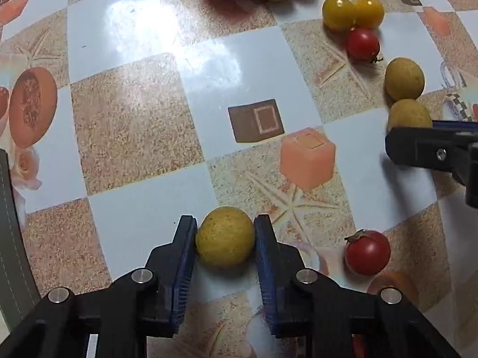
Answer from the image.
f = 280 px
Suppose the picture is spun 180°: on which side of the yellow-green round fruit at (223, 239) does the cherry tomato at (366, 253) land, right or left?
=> left
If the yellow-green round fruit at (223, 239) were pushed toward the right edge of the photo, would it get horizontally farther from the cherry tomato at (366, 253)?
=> no
